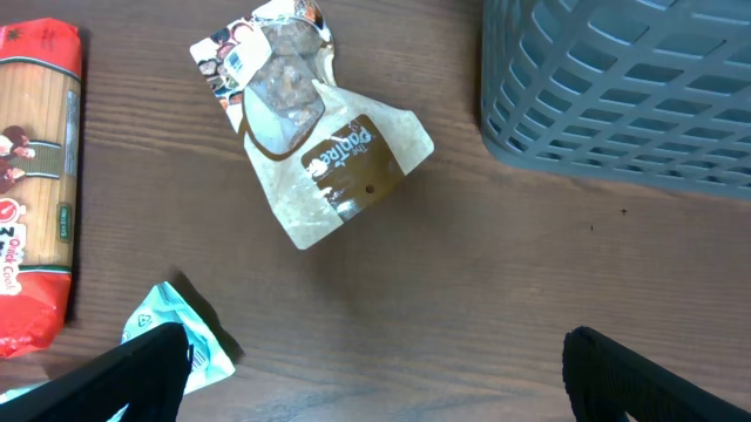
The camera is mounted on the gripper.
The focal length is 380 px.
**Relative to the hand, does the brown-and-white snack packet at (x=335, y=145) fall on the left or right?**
left

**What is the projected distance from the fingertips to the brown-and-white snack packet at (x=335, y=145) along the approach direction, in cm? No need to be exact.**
24

